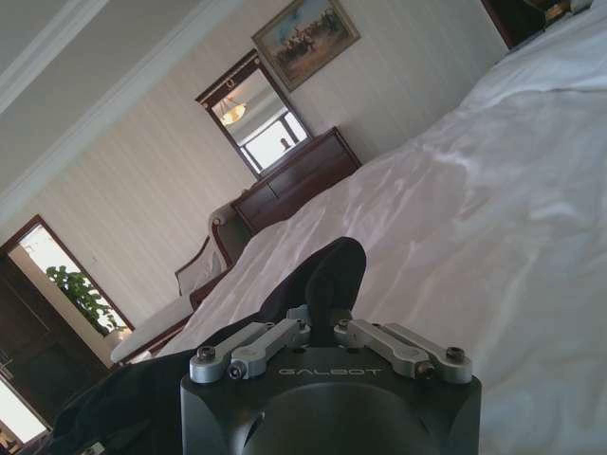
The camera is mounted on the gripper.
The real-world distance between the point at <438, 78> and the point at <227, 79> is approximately 192cm.
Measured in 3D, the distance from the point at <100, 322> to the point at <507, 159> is 599cm.
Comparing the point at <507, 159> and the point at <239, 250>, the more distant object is the point at <239, 250>.
